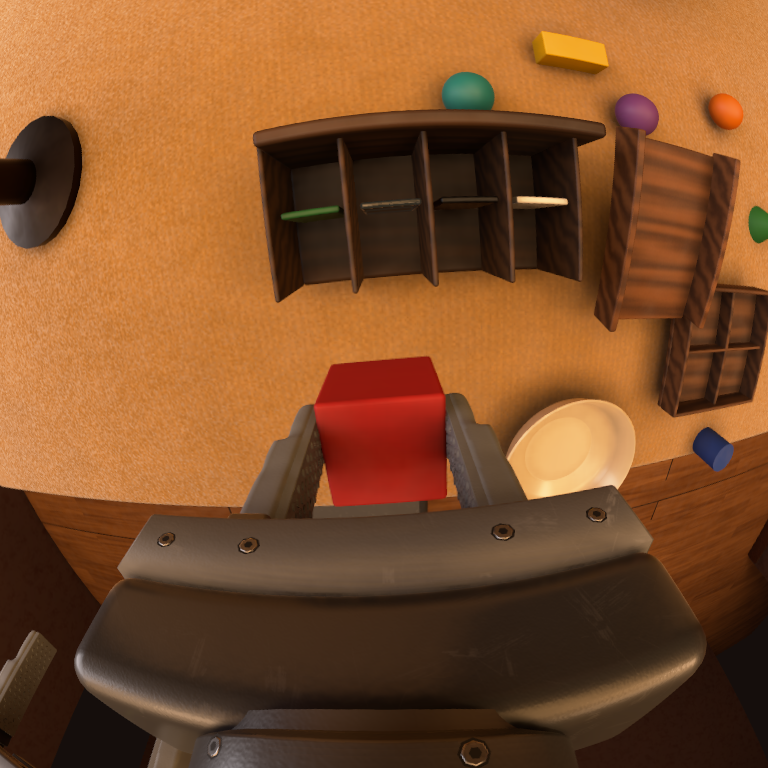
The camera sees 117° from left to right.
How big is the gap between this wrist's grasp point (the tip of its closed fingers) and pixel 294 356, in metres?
0.252

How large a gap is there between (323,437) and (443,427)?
0.047 m

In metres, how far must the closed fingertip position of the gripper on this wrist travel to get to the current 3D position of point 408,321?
0.231

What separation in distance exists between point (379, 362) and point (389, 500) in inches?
2.55

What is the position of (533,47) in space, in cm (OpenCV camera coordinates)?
(15.5, -34.9, 25.7)

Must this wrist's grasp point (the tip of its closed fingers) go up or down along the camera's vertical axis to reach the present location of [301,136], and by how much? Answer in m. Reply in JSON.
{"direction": "up", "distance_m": 0.169}

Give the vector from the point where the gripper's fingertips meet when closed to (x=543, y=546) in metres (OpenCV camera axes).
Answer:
(0.030, 0.015, -0.102)

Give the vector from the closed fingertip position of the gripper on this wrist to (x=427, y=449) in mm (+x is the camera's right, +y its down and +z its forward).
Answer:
(17, 10, -17)

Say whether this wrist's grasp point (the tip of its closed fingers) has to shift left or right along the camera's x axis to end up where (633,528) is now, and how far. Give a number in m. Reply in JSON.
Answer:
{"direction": "right", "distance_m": 0.050}

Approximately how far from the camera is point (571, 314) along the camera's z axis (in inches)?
14.72

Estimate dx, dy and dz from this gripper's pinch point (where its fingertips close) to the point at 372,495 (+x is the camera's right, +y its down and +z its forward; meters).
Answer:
(-0.005, 0.032, -0.009)

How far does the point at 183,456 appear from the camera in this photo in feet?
1.455

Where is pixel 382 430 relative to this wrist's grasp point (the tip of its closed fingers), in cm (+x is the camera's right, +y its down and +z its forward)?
(0.0, 0.2, -2.0)

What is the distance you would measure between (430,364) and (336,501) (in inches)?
2.91

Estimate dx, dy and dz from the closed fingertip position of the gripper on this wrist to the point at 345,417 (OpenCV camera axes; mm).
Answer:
(-14, -3, -22)

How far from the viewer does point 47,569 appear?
1.507 metres

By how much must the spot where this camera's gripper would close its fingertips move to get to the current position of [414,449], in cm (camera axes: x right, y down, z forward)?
(1.2, 1.0, -1.7)

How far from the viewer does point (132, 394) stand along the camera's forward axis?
1.342 feet

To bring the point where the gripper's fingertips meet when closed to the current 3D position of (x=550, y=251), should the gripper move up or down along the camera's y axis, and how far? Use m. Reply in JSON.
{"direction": "up", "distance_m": 0.128}

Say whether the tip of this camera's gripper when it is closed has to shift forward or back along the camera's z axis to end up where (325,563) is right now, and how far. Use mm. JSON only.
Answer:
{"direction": "back", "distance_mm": 100}
